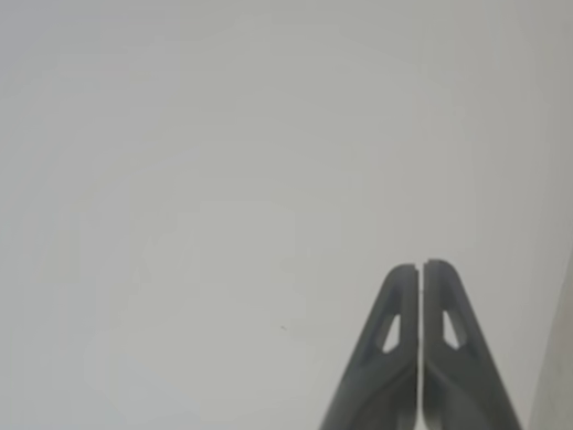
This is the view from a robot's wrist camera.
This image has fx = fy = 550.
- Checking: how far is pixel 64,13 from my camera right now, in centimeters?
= 57.1
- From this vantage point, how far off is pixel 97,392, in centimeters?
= 83.1
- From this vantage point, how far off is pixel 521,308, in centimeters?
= 70.1
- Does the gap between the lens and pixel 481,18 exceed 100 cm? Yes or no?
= no
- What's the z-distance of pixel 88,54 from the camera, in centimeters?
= 58.7
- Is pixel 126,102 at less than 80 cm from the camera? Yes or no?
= yes
